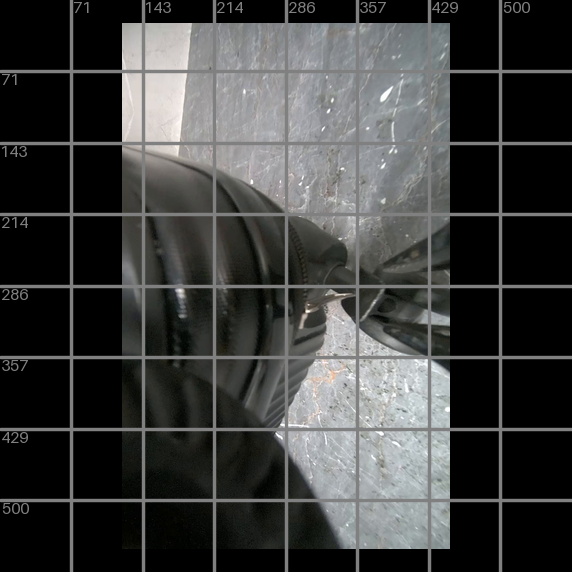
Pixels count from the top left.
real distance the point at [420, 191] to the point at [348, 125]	3 in
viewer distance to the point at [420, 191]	5 in
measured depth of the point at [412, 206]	5 in
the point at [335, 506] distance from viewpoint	8 in
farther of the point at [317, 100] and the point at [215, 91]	The point at [215, 91]
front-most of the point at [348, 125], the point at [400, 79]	The point at [400, 79]
